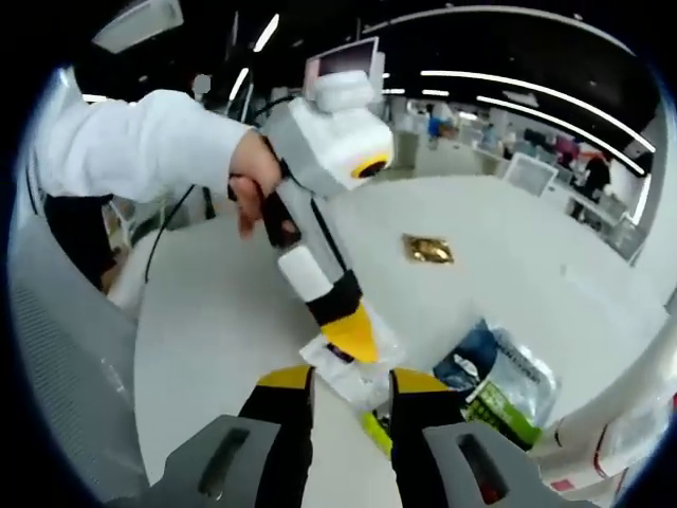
how far between pixel 368,410 and the white table @ 212,318
Reply in plain English.
Answer:
0.164 meters or so.
Let me know the depth of pixel 497,311. Reply in plain English.
Answer:
It's 0.204 meters away.
Does the white table @ 212,318 appear deeper in the image than pixel 520,387? (yes/no)
Answer:
Yes
distance camera pixel 282,339
Reply in plain English.
Answer:
It's roughly 0.175 meters from the lens.
If I'm looking through this camera, how far away is pixel 191,255? Reply in plain English.
Answer:
Roughly 0.262 meters from the viewpoint.
Give me the range from the camera to pixel 331,182. Reply in plain English.
Answer:
Looks like 0.135 meters.
Please determine whether pixel 368,410 is closer to the camera than pixel 417,283. (yes/no)
Answer:
Yes
